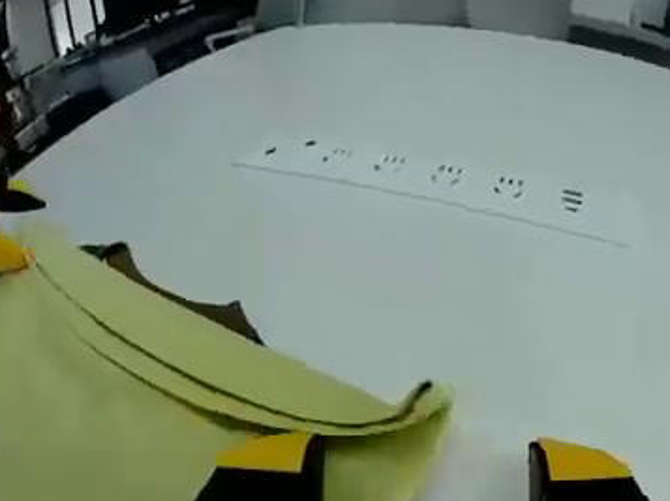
Query: If you stretched a string from point (475, 117) straight to point (398, 323), how long would it be?
Result: 9.3 in
Query: How far away does point (545, 458) sit from the point where this was shot?
Result: 3.2 in
Query: Looking at this photo, what's the depth of point (389, 310)?
Result: 6.9 in
Query: Let me know how far beyond point (87, 301) point (475, 117) sits along the viewing direction.
Result: 5.0 in
Query: Distance of point (657, 44) from the lens?
Result: 42.5 in
Query: Which sits closer to the camera, point (398, 323) or point (342, 278), in this frame?
Result: Point (398, 323)
Query: If you stretched a string from point (657, 44) straight to point (342, 278), how long would it be?
Result: 71.4 in
Query: Kindly provide the distance between point (389, 310) and point (545, 458).
Result: 4.1 in
